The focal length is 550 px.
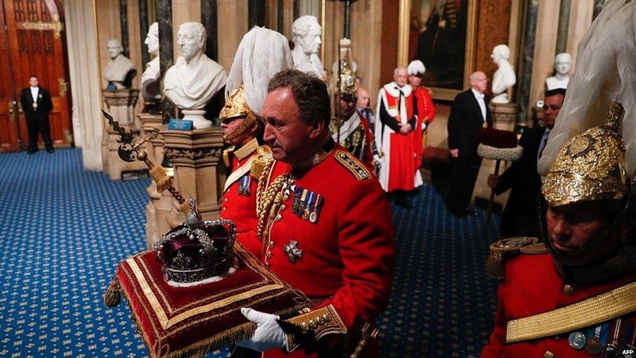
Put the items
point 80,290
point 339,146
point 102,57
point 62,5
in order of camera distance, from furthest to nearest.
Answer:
point 62,5
point 102,57
point 80,290
point 339,146

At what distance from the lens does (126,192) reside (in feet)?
27.2

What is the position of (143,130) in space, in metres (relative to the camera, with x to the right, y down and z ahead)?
(-2.24, -0.62, 7.13)

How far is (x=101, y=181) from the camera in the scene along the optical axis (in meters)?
9.05

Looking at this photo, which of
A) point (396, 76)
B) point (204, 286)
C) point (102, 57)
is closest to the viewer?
point (204, 286)

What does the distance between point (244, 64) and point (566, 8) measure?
5.17 meters

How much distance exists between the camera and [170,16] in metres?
5.34

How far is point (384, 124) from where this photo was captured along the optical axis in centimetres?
770

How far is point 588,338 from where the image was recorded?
1.40 m

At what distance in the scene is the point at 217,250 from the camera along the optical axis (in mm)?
1786

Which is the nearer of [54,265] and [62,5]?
[54,265]

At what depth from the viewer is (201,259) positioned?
172 cm

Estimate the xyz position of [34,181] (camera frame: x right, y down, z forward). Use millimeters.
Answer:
(-4664, 43, 9141)

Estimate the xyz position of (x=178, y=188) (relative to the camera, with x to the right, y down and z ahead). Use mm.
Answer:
(-1218, 85, 4836)

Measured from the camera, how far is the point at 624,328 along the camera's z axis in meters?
1.37

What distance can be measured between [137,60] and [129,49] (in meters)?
0.20

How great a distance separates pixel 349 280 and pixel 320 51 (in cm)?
747

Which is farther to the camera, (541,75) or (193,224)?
(541,75)

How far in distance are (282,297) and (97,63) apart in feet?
28.4

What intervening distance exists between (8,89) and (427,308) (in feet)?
36.1

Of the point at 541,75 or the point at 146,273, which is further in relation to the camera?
the point at 541,75

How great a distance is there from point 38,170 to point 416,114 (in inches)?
273

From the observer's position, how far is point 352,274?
1760mm
